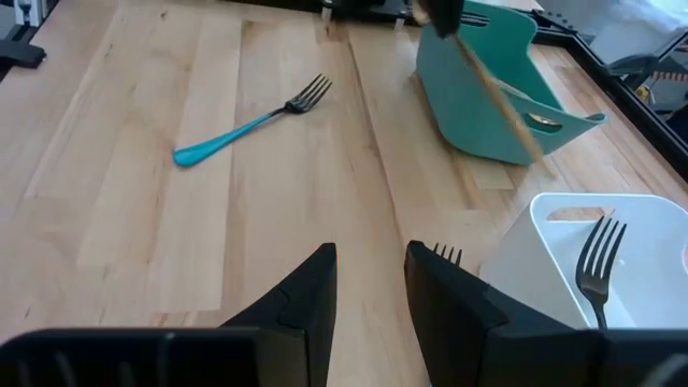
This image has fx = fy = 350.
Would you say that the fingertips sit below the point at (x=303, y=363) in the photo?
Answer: no
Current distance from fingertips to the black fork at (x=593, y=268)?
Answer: 10 inches
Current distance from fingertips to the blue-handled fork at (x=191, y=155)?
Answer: 9 inches
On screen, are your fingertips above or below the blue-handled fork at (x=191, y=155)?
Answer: below
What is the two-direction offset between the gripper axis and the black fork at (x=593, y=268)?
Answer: right: 7 inches and down: 4 inches
